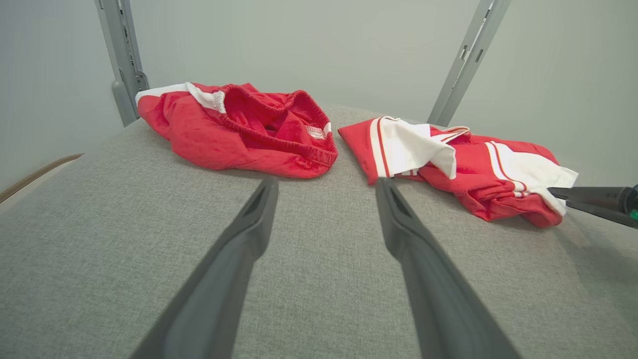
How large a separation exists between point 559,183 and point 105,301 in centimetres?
47.9

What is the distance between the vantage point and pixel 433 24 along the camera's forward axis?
64.9 cm

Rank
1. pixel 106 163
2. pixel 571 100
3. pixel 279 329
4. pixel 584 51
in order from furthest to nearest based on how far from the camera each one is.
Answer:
pixel 571 100 > pixel 584 51 > pixel 106 163 > pixel 279 329

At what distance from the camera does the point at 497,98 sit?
73.6cm

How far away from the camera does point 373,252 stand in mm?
218

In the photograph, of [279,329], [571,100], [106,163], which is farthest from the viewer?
[571,100]

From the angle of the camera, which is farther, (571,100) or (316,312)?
(571,100)

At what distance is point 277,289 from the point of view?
0.185 metres

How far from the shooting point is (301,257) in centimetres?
20.5

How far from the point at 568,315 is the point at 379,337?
17.9cm

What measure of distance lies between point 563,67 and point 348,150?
79.3cm

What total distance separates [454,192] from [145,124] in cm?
41.0

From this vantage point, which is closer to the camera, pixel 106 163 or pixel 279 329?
pixel 279 329

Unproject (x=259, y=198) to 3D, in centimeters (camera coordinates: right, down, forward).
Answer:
(-2.2, 1.0, 9.1)

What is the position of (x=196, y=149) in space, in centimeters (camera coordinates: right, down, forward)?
(-13.0, -2.4, 25.6)

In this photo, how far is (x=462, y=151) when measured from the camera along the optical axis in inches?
13.05

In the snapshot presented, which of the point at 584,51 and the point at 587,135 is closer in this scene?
the point at 584,51

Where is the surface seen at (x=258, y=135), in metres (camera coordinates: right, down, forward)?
(-0.067, -0.040, 0.269)

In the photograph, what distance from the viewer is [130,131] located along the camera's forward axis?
0.322 metres

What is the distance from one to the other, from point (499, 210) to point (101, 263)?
1.216ft

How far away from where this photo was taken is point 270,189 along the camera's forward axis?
9.4cm

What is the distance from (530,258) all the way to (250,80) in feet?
2.631

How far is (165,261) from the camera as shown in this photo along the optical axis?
0.186 m
